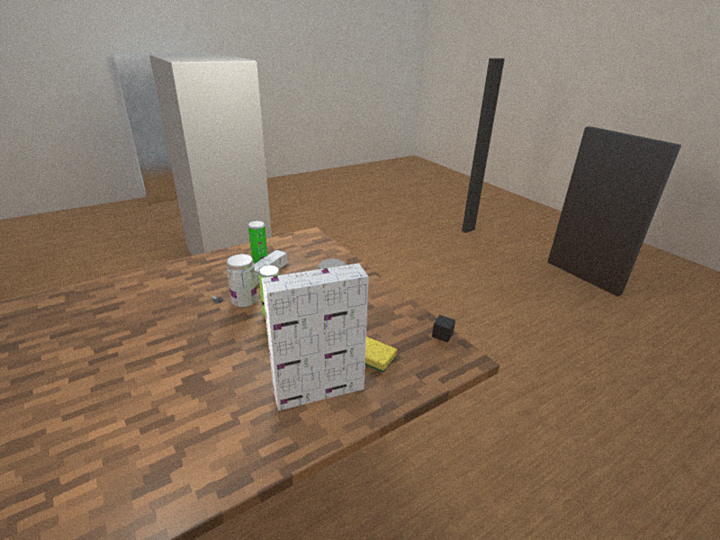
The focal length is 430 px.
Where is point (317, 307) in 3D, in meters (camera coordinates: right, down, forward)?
(-0.078, 0.068, 0.781)

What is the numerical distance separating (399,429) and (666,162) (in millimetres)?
1895

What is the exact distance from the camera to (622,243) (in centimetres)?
247.0

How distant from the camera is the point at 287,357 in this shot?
0.814 metres

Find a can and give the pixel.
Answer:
(257,240)

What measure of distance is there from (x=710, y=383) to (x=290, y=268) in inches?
78.18

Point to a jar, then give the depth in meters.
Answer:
(242,280), 1.134 meters

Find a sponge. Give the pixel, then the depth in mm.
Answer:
(379, 355), 990 mm

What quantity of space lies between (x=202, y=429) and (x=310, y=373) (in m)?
0.231

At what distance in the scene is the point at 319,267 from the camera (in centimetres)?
115.2

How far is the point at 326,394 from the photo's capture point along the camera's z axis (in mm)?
898

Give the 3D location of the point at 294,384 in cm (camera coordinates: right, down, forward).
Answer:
(-13.0, 22.8, 85.4)

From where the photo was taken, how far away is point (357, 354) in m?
0.873

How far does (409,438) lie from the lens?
1.658m

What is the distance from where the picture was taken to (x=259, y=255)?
1.369 meters

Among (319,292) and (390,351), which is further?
(390,351)

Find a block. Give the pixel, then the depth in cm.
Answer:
(443,328), 106.3 cm

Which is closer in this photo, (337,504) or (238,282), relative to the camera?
(238,282)

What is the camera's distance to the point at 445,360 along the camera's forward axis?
1.017m

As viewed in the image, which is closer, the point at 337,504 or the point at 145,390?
the point at 145,390

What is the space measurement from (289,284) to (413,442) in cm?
114.1
